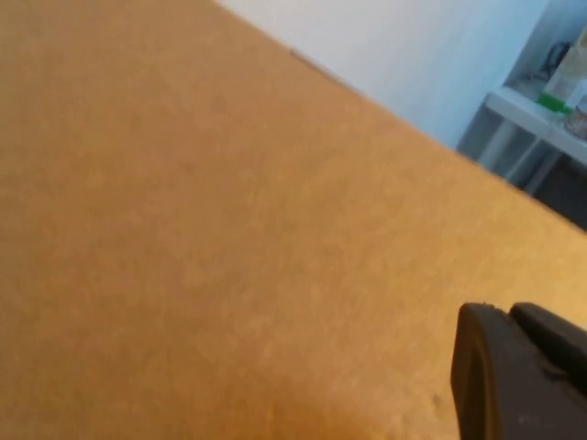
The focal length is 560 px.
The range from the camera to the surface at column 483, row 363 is 0.095 metres.
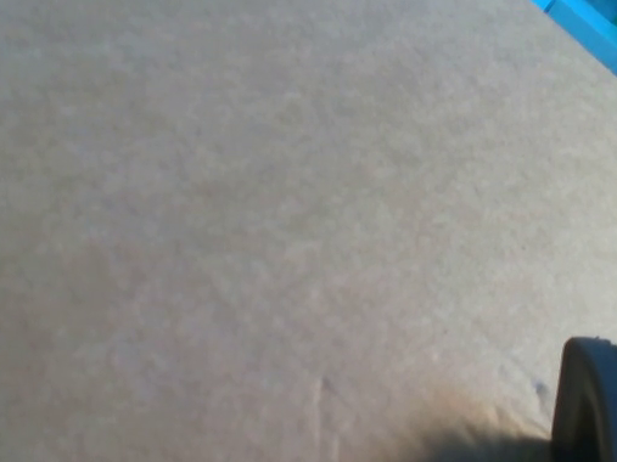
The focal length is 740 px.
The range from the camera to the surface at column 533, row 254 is 0.165 metres.
